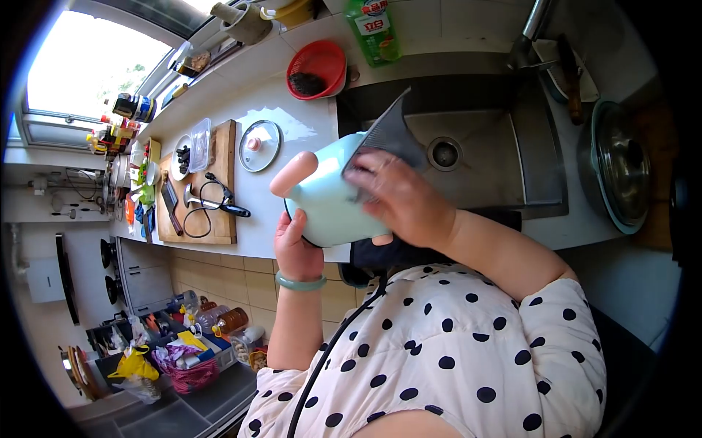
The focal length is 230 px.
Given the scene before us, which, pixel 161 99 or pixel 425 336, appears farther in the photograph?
pixel 161 99

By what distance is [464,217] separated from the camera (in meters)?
0.23

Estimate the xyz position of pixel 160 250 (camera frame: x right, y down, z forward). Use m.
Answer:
(-2.125, 0.456, 1.922)

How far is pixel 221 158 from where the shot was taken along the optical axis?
626 millimetres

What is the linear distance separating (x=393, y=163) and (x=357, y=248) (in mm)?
296

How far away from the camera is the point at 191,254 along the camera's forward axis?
6.001 feet

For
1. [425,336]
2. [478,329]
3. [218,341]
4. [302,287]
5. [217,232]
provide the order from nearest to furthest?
[478,329]
[425,336]
[302,287]
[217,232]
[218,341]

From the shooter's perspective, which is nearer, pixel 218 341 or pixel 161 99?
pixel 161 99

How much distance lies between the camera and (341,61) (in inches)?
17.56

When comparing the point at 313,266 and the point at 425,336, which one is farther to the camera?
the point at 313,266

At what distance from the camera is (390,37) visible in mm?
378

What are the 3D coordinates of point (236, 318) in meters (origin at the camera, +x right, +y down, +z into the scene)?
(-0.875, 0.875, 1.511)

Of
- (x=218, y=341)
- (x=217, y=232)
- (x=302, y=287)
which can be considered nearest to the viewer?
(x=302, y=287)

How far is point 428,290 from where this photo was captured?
0.978 ft

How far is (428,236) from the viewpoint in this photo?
9.20 inches

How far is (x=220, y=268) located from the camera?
1.75m

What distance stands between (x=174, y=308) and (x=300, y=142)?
2.34 m

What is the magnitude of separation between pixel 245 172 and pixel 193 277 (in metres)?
1.98

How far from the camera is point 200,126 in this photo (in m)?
0.61

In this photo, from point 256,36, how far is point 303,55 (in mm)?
146

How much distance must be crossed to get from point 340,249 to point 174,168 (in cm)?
75.5

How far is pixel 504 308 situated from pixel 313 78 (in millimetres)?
603

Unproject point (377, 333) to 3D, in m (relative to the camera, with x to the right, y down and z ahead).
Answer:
(0.044, 0.162, 0.263)
